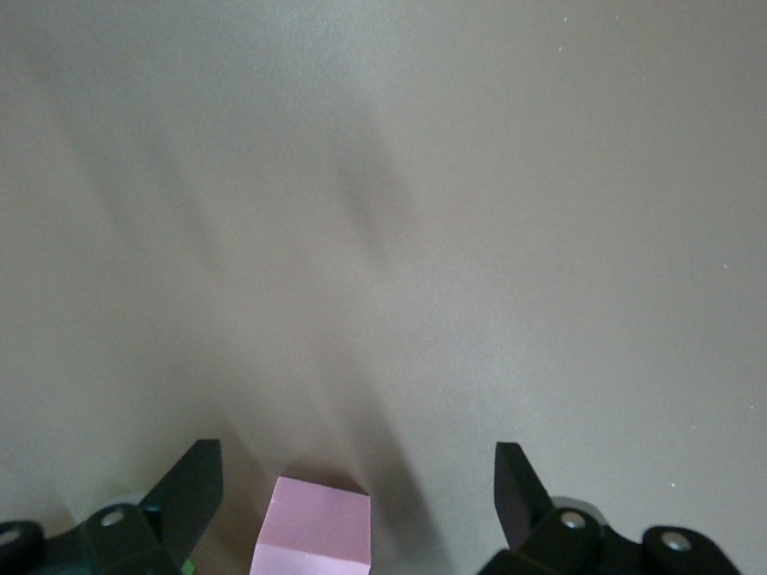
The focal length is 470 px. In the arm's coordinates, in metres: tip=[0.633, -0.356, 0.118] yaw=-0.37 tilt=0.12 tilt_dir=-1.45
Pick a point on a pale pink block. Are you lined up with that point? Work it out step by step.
Pale pink block: pixel (314, 533)
Spot straight below the gripper: (359, 357)
Error right in the image ~ -0.028 m
Error up in the image ~ -0.089 m
Image right, in the arm's axes = (cos(yaw), sin(yaw)) = (cos(-0.37), sin(-0.37)) = (0.932, -0.362)
Image up, in the arm's axes = (-sin(yaw), cos(yaw)) = (0.362, 0.932)
Move = error right * image right + error up * image up = -0.028 * (0.932, -0.362) + (-0.089) * (0.362, 0.932) = (-0.058, -0.073) m
New position = tip + move = (0.633, -0.356) + (-0.058, -0.073) = (0.575, -0.429) m
Distance to move = sqrt((-0.058)**2 + (-0.073)**2) = 0.093 m
Lined up (within 0.02 m)? 0.093 >= 0.02, so no
